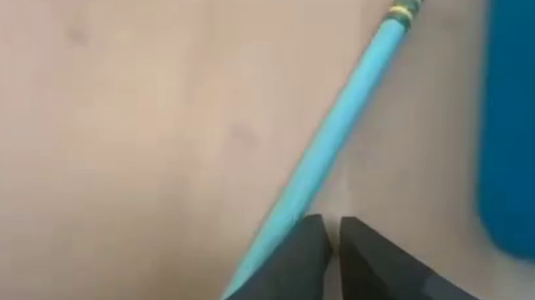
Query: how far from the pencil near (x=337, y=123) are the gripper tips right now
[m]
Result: 0.032 m.
